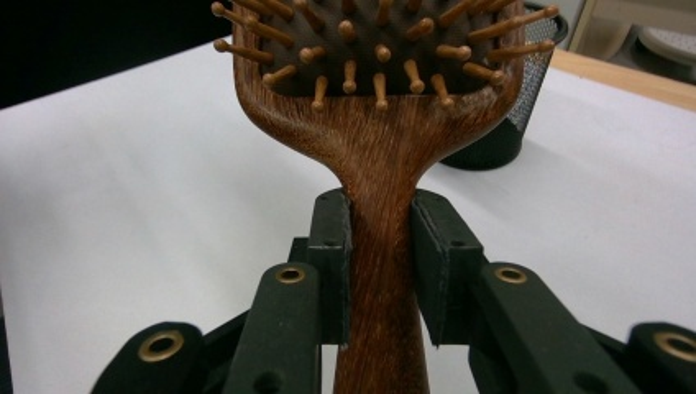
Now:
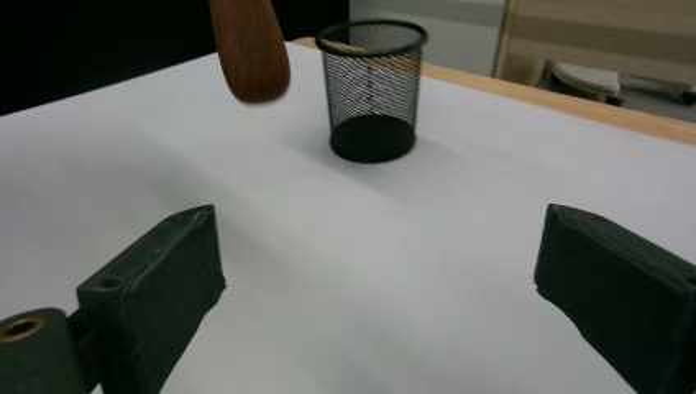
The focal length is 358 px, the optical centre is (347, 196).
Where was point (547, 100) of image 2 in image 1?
[674, 96]
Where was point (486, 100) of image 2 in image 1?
[601, 95]
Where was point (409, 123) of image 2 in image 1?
[521, 128]
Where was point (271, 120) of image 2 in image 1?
hidden
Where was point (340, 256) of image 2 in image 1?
hidden
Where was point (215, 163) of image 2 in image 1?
[298, 157]
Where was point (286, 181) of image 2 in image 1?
hidden
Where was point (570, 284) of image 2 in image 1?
on the gripper
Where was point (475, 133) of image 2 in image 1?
[591, 139]
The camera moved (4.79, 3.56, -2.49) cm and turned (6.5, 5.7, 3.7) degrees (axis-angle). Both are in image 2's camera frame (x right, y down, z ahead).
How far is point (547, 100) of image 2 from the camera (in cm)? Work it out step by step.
In image 1: (674, 96)
Lens distortion: small
Corrected for the turn = (674, 96) rotated by (-6.5, -5.7, -3.7) degrees = (602, 127)
Shift in x = 602 - 547 = 55 px
Pixels from centre = 602 - 347 = 255 px
Depth = (focal length * move right - pixels from centre * move ahead) / shift = (358 * 4.79 - 255 * (-2.49)) / 55 = (1714.82 - (-634.95)) / 55 = 2349.77 / 55 = 42.7 cm
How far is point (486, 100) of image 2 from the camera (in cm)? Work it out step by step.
In image 1: (601, 95)
Lens distortion: small
Corrected for the turn = (601, 95) rotated by (-6.5, -5.7, -3.7) degrees = (540, 129)
Shift in x = 540 - 486 = 54 px
Pixels from centre = 540 - 347 = 193 px
Depth = (focal length * move right - pixels from centre * move ahead) / shift = (358 * 4.79 - 193 * (-2.49)) / 54 = (1714.82 - (-480.57)) / 54 = 2195.39 / 54 = 40.7 cm
